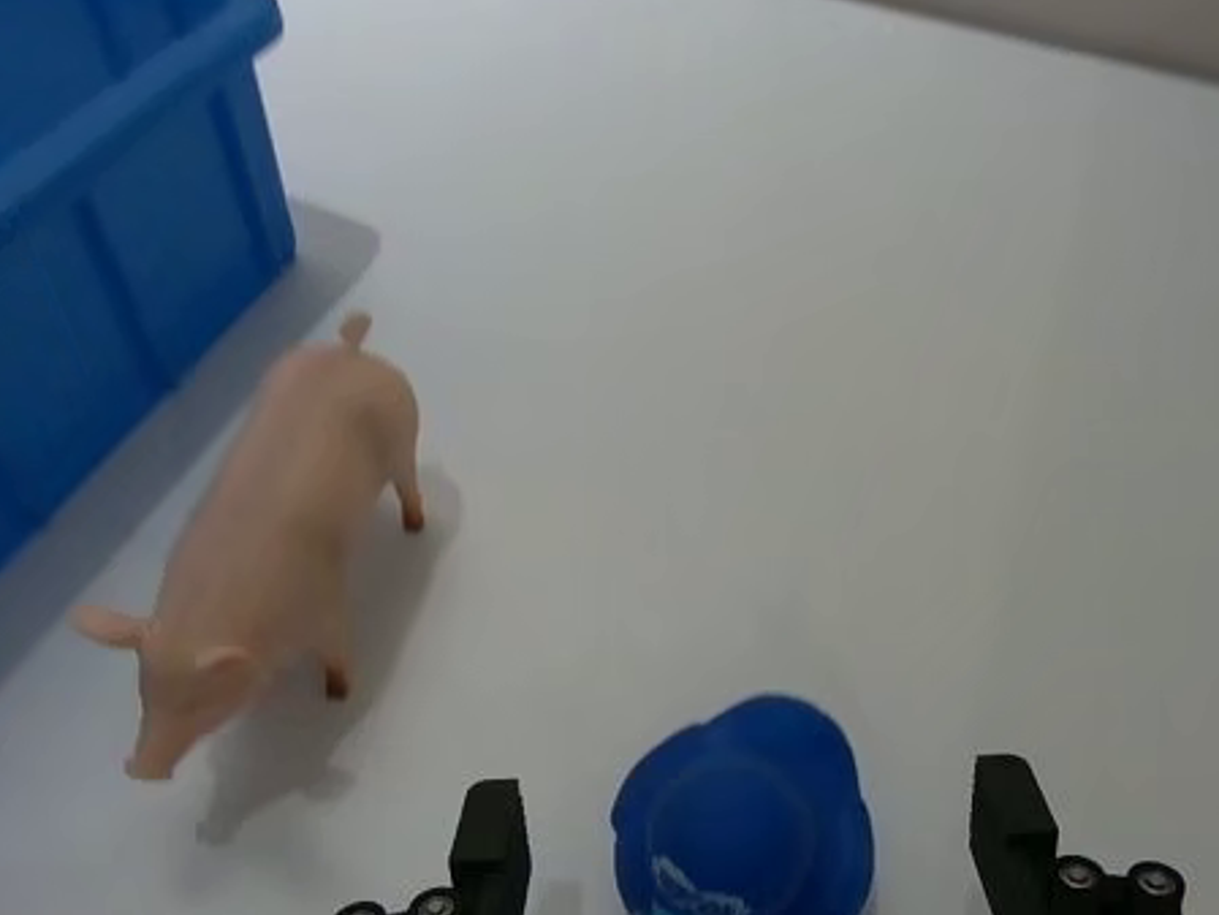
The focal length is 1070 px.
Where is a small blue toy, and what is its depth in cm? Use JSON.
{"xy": [742, 848], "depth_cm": 16.7}
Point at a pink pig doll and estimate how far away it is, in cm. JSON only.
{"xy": [267, 555], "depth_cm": 18.4}
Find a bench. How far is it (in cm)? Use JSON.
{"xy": [1160, 365], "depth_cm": 30.2}
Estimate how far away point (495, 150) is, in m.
0.340
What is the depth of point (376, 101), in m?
0.352
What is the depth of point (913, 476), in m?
0.269
